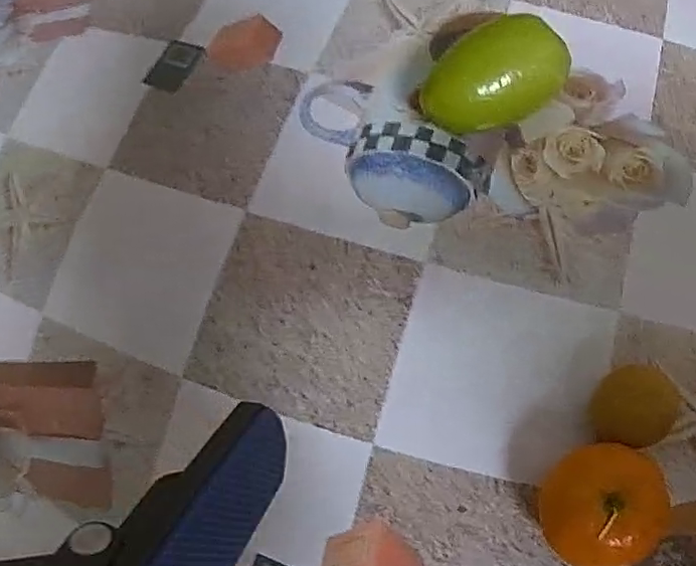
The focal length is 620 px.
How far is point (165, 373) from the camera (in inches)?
7.99

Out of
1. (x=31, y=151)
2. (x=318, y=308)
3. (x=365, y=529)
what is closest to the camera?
(x=365, y=529)

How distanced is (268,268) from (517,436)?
9.8 cm

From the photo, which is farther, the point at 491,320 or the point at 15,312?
the point at 15,312

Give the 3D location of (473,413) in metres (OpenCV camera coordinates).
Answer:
(0.037, 0.041, 0.185)

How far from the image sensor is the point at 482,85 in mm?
190

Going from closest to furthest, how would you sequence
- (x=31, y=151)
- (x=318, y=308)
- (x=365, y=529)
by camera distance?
(x=365, y=529), (x=318, y=308), (x=31, y=151)

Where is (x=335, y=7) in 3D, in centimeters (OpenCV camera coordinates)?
(-1.0, -11.4, 24.3)

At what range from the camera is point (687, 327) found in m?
0.18

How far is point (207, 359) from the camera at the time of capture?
0.20m

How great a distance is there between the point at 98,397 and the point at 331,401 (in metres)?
0.08

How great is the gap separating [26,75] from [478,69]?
0.21 meters

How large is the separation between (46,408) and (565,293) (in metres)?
0.19

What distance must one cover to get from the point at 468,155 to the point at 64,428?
0.18 meters

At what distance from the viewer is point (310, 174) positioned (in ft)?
0.72

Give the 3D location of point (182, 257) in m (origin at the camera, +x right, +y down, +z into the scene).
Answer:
(-0.060, -0.008, 0.216)

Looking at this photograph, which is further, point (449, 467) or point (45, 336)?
point (45, 336)

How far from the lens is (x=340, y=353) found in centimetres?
19.7

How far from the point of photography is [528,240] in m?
0.20

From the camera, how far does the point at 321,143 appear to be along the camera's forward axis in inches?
8.78

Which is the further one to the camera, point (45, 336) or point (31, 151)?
point (31, 151)

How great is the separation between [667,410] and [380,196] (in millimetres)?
118

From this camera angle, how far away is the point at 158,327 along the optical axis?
209 mm
